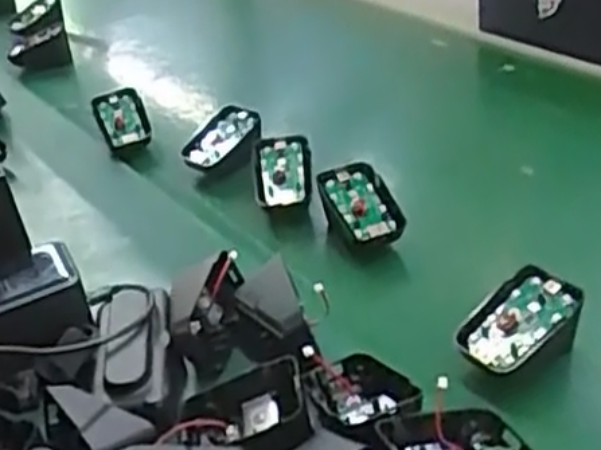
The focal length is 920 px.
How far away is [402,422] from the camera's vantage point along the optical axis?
452 mm

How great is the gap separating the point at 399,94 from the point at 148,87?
1.464 feet

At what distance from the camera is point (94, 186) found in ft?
2.587

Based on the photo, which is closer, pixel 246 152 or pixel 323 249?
pixel 323 249

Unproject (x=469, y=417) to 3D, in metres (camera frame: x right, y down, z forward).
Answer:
(0.082, 0.093, 0.458)

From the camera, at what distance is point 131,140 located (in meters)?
0.807

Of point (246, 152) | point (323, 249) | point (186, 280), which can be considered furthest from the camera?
point (246, 152)

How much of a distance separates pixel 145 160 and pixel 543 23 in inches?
16.21

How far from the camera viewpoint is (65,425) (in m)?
0.491

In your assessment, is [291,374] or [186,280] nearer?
[291,374]

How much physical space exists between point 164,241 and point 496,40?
1.414ft

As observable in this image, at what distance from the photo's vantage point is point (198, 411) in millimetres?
492

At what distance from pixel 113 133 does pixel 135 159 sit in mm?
32

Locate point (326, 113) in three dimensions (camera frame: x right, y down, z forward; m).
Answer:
(0.040, -0.176, 1.437)

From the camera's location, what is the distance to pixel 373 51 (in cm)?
142.4

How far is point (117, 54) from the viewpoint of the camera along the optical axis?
1.109 metres

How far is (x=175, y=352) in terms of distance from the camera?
1.783ft

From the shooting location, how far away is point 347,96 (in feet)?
4.716

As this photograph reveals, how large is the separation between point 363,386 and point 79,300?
0.185 meters

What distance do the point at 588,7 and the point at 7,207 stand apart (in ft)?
1.868

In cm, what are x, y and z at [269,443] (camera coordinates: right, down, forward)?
(-1.5, 10.5, 44.8)

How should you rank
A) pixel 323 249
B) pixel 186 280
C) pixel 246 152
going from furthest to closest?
1. pixel 246 152
2. pixel 323 249
3. pixel 186 280
